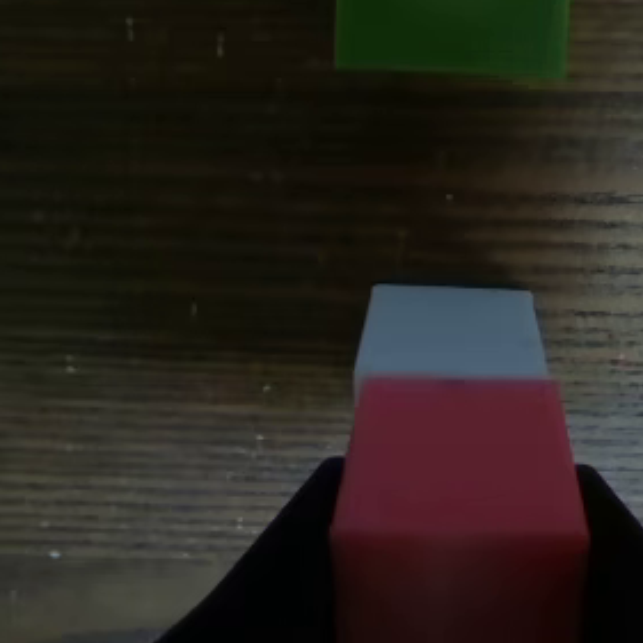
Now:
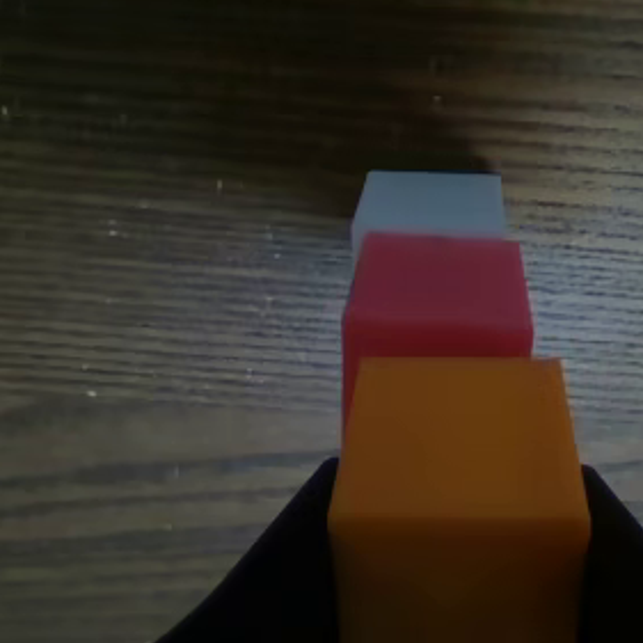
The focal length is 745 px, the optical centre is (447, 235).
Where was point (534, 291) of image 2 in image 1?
[574, 416]
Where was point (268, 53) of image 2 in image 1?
[245, 154]
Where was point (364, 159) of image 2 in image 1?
[367, 271]
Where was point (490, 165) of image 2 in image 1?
[517, 275]
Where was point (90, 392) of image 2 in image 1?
[52, 553]
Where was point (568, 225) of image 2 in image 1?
[613, 337]
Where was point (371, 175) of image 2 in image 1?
[377, 290]
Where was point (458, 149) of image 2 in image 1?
[478, 256]
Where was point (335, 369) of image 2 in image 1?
hidden
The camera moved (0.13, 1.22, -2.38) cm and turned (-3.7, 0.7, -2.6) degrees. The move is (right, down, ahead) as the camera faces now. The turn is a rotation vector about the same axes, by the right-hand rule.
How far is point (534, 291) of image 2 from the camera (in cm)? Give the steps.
Match in image 1: (574, 416)
Lens distortion: small
Without the rotation = (574, 416) rotated by (3.7, -0.7, 2.6) degrees = (556, 371)
Disparity in y = 371 - 291 = 80 px
Pixels from centre = 371 - 235 = 136 px
Depth = (focal length × move down - pixels from centre × move ahead) / disparity = (745 × 1.22 - 136 × (-2.38)) / 80 = (908.9 - (-323.68)) / 80 = 1232.58 / 80 = 15.4 cm
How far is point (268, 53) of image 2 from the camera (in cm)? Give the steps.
Match in image 1: (245, 154)
Lens distortion: small
Without the rotation = (245, 154) rotated by (3.7, -0.7, 2.6) degrees = (238, 95)
Disparity in y = 95 - 53 = 42 px
Pixels from centre = 95 - 235 = -140 px
Depth = (focal length × move down - pixels from centre × move ahead) / disparity = (745 × 1.22 - (-140) × (-2.38)) / 42 = (908.9 - 333.2) / 42 = 575.7 / 42 = 13.7 cm
